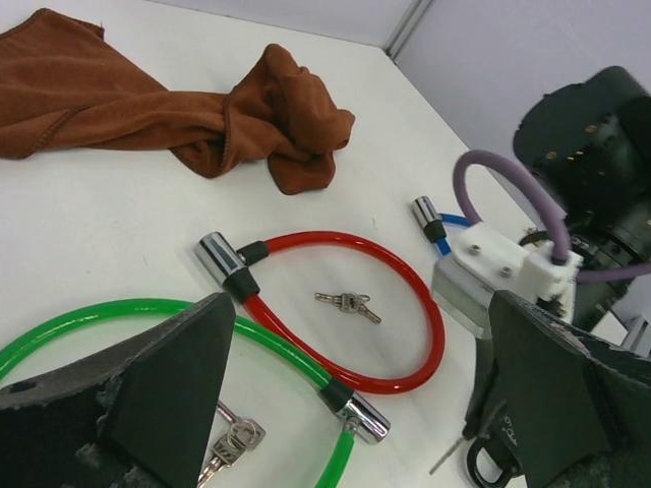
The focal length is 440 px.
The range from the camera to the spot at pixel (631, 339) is 65.0 cm.
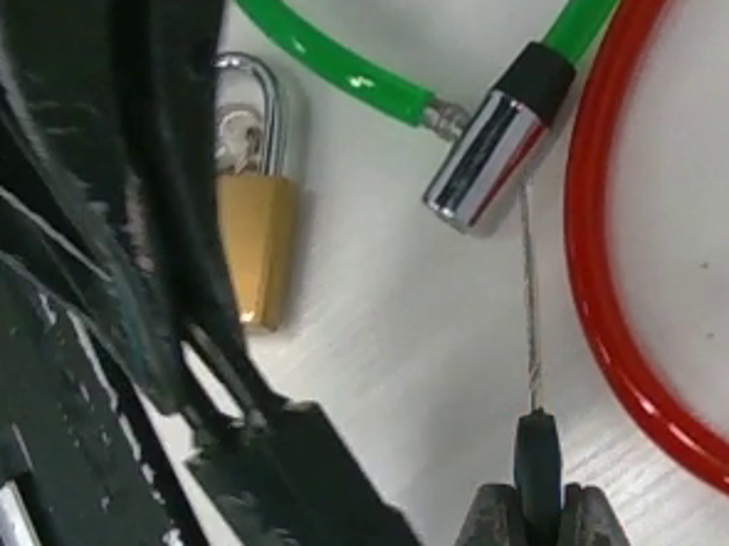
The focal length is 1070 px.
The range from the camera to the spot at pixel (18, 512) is 37.8 cm.
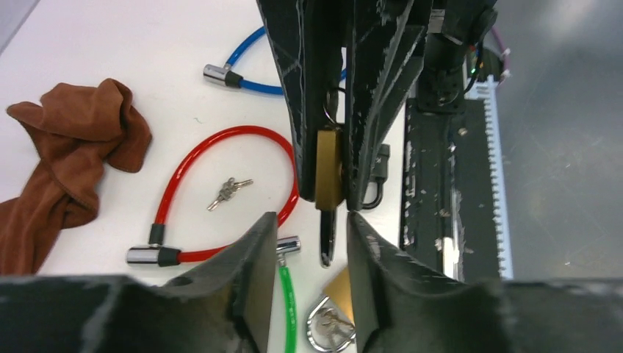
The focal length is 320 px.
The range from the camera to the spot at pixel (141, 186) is 44.0 cm.
